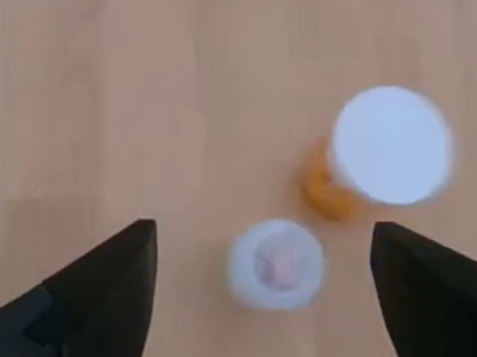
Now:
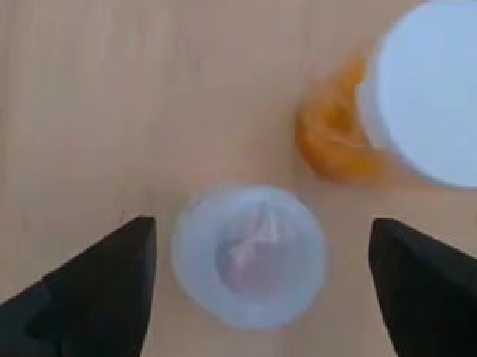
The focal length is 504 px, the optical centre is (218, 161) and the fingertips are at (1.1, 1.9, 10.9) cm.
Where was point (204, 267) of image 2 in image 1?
[249, 274]
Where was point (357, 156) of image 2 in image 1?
[338, 196]
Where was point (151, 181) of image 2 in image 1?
[204, 234]
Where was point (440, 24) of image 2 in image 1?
[371, 106]
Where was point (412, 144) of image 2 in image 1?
[364, 181]
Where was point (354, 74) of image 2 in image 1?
[325, 143]
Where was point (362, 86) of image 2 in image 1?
[328, 150]
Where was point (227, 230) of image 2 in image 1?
[259, 249]
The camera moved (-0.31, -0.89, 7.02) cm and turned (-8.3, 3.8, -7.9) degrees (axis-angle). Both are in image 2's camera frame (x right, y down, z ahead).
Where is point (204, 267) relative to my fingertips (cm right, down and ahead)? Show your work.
In image 1: (249, 274)
Lens distortion: small
With the camera's turn undone = (249, 274) rotated by (8.3, -3.8, 7.9) degrees = (205, 200)
Shift in y = 200 − 267 = -67 px
Pixels from centre = 200 − 161 = 39 px
Depth = (focal length × move down − pixels from centre × move ahead) / shift = (504 × (-0.89) − 39 × 7.02) / (-67) = (-448.56 − 273.78) / (-67) = -722.34 / (-67) = 10.8 cm
Right of the camera = (x − centre x) × depth / focal length = (204 − 218) × 10.8 / 504 = -0.3 cm
Down from the camera = (y − centre y) × depth / focal length = (267 − 161) × 10.8 / 504 = 2.3 cm
From the fingertips = (right, down, depth) − fingertips = (-0.3, 2.3, 10.8) − (1.1, 1.9, 10.9) = (-1.4, 0.4, -0.1) cm
Would closing now pinch that exact spot? yes
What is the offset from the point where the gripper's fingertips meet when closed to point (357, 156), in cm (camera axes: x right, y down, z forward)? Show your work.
In image 1: (338, 196)
Lens distortion: small
With the camera's turn undone = (338, 196) rotated by (8.3, -3.8, 7.9) degrees = (302, 137)
Shift in x = 302 − 357 = -55 px
Pixels from centre = 302 − 218 = 84 px
Depth = (focal length × move right − pixels from centre × move ahead) / shift = (504 × (-0.31) − 84 × 7.02) / (-55) = (-156.24 − 589.68) / (-55) = -745.92 / (-55) = 13.6 cm
Right of the camera = (x − centre x) × depth / focal length = (357 − 218) × 13.6 / 504 = 3.8 cm
Down from the camera = (y − centre y) × depth / focal length = (156 − 161) × 13.6 / 504 = -0.1 cm
From the fingertips = (right, down, depth) − fingertips = (3.8, -0.1, 13.6) − (1.1, 1.9, 10.9) = (2.7, -2.0, 2.7) cm
Would closing now pinch that exact spot? no
